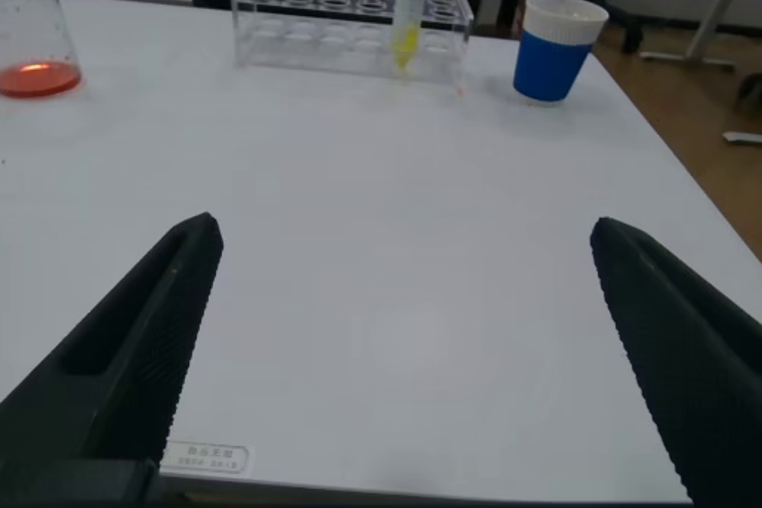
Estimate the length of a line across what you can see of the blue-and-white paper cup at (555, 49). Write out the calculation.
Actual span ≈ 6.3 cm
Endpoints: (520, 44), (586, 54)
Span in pixels = √((586 − 520)² + (54 − 44)²) = 67 px
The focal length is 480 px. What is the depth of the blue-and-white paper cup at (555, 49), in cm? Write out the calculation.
Depth = focal length × actual span ÷ span in pixels = 480 × 6.3 ÷ 67 = 45.1 cm
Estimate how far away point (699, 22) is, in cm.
317.8
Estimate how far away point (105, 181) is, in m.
0.349
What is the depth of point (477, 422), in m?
0.236
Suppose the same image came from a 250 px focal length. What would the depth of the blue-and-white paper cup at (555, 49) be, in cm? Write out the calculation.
Depth = focal length × actual span ÷ span in pixels = 250 × 6.3 ÷ 67 = 23.5 cm
